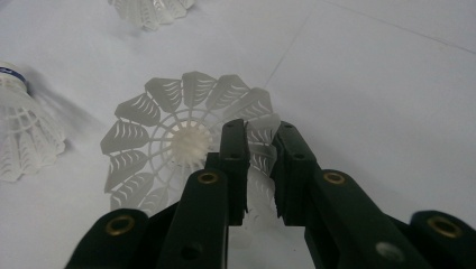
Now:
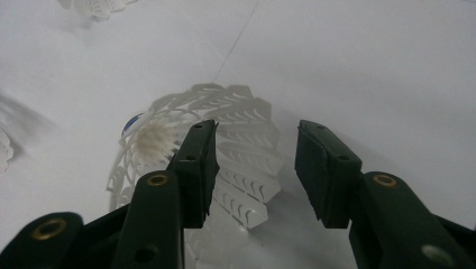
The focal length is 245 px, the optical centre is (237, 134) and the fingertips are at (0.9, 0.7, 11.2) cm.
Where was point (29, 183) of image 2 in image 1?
[77, 177]
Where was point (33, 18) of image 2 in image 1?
[84, 21]
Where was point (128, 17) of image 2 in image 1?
[175, 30]
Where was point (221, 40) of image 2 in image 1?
[263, 64]
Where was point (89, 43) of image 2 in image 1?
[137, 50]
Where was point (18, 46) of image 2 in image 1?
[68, 46]
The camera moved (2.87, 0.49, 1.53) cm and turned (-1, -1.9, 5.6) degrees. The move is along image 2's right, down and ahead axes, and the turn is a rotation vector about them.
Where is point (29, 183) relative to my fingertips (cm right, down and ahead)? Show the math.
Match in image 1: (77, 177)
Lens distortion: small
Without the rotation = (77, 177) rotated by (1, 1.9, -5.6) degrees = (93, 186)
Shift in x = 93 - 29 = 64 px
Pixels from centre = 93 - 237 = -144 px
Depth = (focal length * move right - pixels from centre * move ahead) / shift = (245 * 2.87 - (-144) * 1.53) / 64 = (703.15 - (-220.32)) / 64 = 923.47 / 64 = 14.4 cm
Right of the camera: about -12.4 cm
Down from the camera: about 2.9 cm
From the fingertips = (right, down, depth) - fingertips = (-12.4, 2.9, 14.4) - (0.9, 0.7, 11.2) = (-13.3, 2.2, 3.2) cm
Between the fingers? no
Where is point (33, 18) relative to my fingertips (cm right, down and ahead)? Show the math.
Match in image 1: (84, 21)
Lens distortion: small
Without the rotation = (84, 21) rotated by (1, 1.9, -5.6) degrees = (84, 33)
Shift in x = 84 - 33 = 51 px
Pixels from centre = 84 - 237 = -153 px
Depth = (focal length * move right - pixels from centre * move ahead) / shift = (245 * 2.87 - (-153) * 1.53) / 51 = (703.15 - (-234.09)) / 51 = 937.24 / 51 = 18.4 cm
Right of the camera: about -15.5 cm
Down from the camera: about -8.8 cm
From the fingertips = (right, down, depth) - fingertips = (-15.5, -8.8, 18.4) - (0.9, 0.7, 11.2) = (-16.4, -9.5, 7.2) cm
Between the fingers? no
